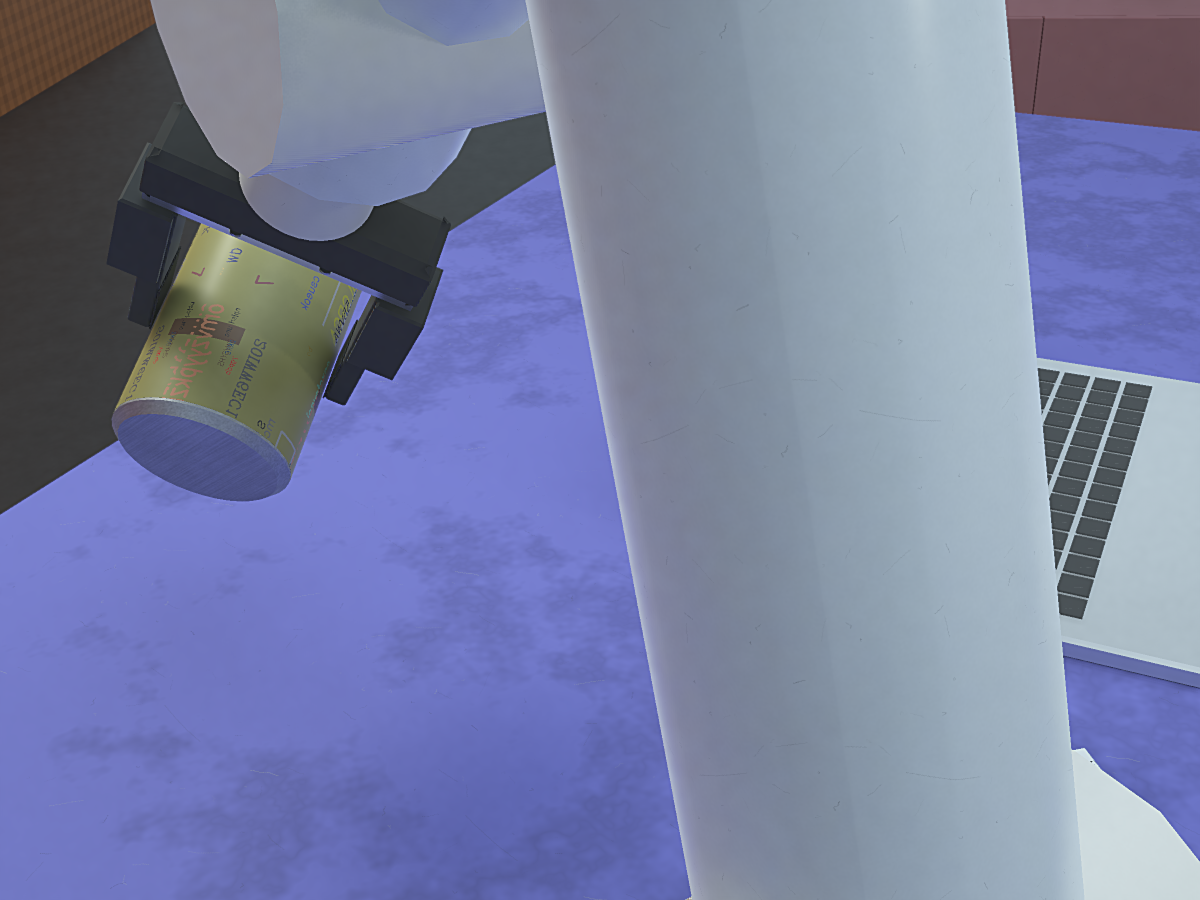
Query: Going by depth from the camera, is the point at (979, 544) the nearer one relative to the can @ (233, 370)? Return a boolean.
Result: true
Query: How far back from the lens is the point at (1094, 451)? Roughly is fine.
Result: Maybe 83 cm.
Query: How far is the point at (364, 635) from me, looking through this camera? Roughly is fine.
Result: Approximately 73 cm.
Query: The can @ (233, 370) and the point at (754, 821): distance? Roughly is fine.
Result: Just about 35 cm.
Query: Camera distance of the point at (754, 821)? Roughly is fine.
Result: About 26 cm.
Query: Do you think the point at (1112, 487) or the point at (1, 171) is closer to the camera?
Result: The nearer one is the point at (1112, 487).
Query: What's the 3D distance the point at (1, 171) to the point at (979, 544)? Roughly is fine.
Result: Straight line: 406 cm.
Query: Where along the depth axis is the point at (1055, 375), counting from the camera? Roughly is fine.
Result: The point at (1055, 375) sits about 91 cm away.
